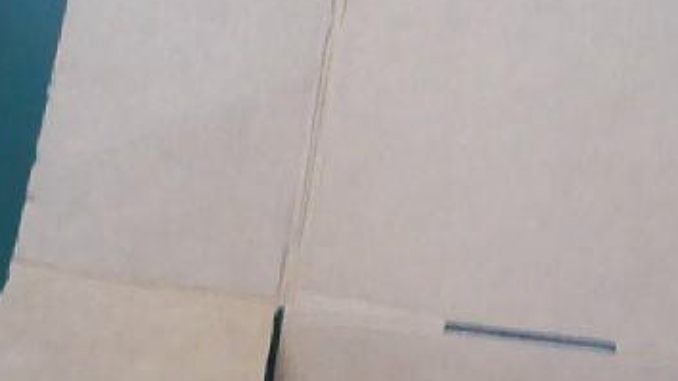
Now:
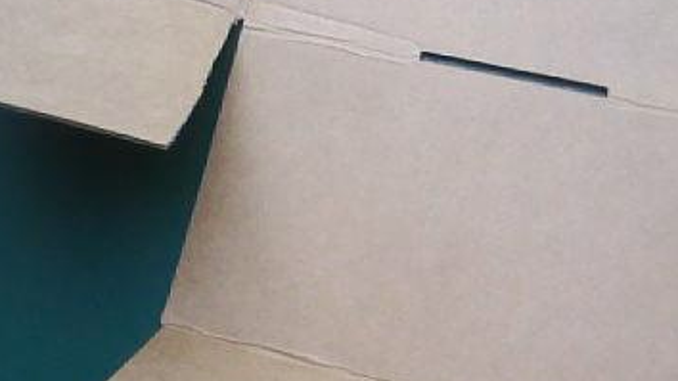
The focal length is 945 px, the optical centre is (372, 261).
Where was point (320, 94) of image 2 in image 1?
[360, 369]
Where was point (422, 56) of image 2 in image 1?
[446, 328]
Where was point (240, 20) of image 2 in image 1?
[280, 309]
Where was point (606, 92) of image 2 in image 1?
[613, 348]
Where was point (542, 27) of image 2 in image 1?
[548, 294]
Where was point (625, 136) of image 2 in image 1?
out of view
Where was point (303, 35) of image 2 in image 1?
[338, 317]
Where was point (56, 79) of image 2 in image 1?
out of view
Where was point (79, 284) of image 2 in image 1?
out of view
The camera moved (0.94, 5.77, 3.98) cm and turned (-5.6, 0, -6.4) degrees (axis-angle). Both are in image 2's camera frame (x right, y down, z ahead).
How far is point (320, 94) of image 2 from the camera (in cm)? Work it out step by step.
Same point in image 1: (360, 369)
Lens distortion: small
Without the rotation = (360, 369) rotated by (5.6, 0, 6.4) degrees = (353, 274)
Disparity in y = 274 - 94 = 180 px
Pixels from centre = 274 - 261 = 13 px
Depth = (focal length * move down - pixels from centre * move ahead) / disparity = (945 * 5.77 - 13 * 3.98) / 180 = (5452.65 - 51.74) / 180 = 5400.91 / 180 = 30.0 cm
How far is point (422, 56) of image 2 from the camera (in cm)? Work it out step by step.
Same point in image 1: (446, 328)
Lens distortion: small
Without the rotation = (446, 328) rotated by (5.6, 0, 6.4) degrees = (443, 244)
Disparity in y = 244 - 56 = 188 px
Pixels from centre = 244 - 261 = -17 px
Depth = (focal length * move down - pixels from centre * move ahead) / disparity = (945 * 5.77 - (-17) * 3.98) / 188 = (5452.65 - (-67.66)) / 188 = 5520.31 / 188 = 29.4 cm
